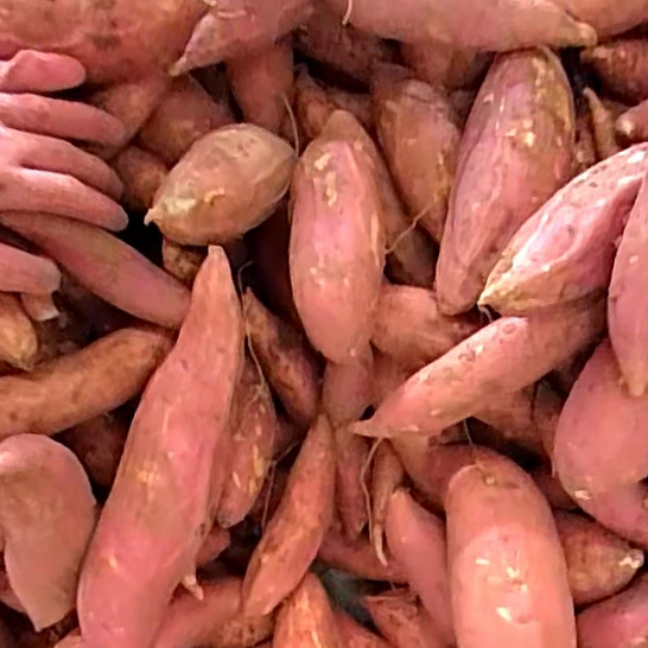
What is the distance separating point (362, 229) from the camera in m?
0.407

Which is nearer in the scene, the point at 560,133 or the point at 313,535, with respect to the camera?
the point at 560,133

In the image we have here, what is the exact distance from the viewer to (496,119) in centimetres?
41.5

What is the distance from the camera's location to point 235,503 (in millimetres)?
437

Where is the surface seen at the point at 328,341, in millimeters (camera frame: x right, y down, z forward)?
(3, 10, 400)

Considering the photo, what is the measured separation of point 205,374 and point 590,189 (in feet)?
0.713

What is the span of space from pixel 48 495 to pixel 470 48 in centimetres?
33.3

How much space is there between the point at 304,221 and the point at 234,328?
74mm

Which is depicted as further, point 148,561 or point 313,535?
point 313,535

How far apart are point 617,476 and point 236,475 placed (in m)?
0.212

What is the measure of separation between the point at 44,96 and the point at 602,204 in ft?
0.941

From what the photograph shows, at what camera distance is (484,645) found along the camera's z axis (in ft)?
1.230

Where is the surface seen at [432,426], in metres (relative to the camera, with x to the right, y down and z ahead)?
(0.059, 0.056, 0.397)

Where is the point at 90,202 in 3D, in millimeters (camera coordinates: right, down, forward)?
(-123, -63, 405)

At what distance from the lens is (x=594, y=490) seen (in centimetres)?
36.4

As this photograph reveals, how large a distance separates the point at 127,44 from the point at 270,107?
0.141m

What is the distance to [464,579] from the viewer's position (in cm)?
38.8

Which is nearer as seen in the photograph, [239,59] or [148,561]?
[148,561]

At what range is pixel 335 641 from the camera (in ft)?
1.517

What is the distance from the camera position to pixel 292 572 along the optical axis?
45.4 centimetres

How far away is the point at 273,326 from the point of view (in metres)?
0.485
